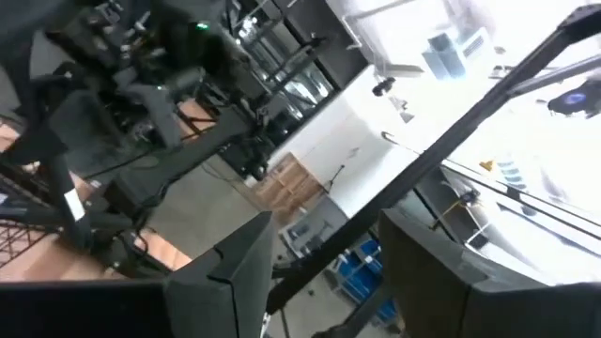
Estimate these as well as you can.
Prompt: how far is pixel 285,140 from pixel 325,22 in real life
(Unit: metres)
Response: 1.961

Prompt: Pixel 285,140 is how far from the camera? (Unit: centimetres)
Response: 509.5

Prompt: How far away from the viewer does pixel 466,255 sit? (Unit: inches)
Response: 2.8

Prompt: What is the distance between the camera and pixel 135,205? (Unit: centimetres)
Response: 53.0

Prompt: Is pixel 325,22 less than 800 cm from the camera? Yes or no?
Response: Yes

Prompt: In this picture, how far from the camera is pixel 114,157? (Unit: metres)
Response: 0.295

